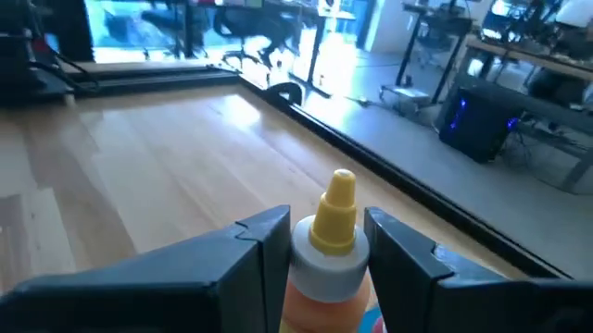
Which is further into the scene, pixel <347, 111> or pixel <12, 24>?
pixel <347, 111>
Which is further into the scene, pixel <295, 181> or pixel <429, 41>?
pixel <429, 41>
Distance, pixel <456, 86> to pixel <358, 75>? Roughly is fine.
approximately 5 feet
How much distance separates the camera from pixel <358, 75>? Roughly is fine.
approximately 14 feet
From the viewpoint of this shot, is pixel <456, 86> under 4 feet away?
no
